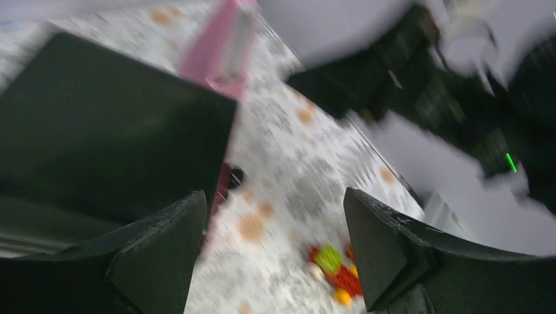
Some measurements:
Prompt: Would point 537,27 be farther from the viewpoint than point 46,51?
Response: Yes.

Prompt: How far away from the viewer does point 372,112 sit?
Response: 236 mm.

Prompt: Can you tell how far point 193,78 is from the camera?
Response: 492 mm.

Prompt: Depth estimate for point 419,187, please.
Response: 729 mm.

